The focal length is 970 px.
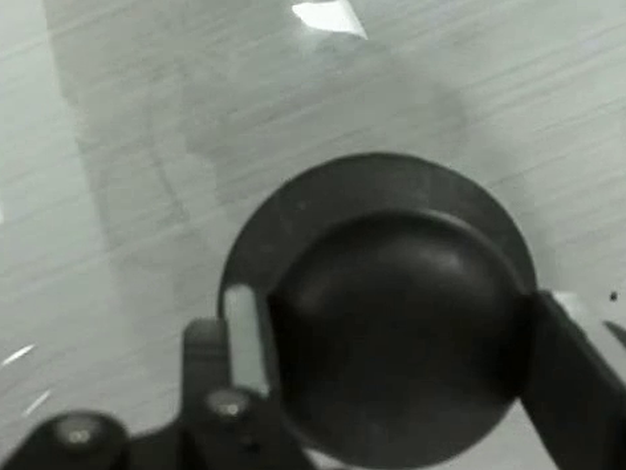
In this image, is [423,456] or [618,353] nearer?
[618,353]

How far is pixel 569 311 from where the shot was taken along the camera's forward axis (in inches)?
6.34

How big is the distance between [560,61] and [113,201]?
13.2 centimetres

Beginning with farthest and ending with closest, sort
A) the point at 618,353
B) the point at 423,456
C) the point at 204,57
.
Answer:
the point at 204,57
the point at 423,456
the point at 618,353

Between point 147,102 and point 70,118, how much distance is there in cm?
2.3

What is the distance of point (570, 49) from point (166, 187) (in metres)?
0.120

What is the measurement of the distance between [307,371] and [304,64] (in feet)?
0.432

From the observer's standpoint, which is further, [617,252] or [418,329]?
[617,252]

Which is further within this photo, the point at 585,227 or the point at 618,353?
the point at 585,227

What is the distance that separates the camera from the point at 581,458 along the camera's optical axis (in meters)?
0.150

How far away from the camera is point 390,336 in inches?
6.42

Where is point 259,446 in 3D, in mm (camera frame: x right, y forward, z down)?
(-7, 116, 25)

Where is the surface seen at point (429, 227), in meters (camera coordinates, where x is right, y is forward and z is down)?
(0.019, 0.165, -0.001)

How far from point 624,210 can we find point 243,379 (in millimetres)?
185

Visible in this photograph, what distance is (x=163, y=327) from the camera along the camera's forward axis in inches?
11.35

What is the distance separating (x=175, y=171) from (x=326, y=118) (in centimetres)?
4.6

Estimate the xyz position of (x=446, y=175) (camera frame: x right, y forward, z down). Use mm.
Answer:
(23, 177, -11)

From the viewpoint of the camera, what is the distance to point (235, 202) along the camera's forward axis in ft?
0.924

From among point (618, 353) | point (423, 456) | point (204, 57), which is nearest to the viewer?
point (618, 353)

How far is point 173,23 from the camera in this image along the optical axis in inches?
10.65

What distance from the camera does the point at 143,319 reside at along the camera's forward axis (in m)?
0.288

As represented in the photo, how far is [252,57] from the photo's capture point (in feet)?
0.899

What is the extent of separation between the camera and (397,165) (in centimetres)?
17.7
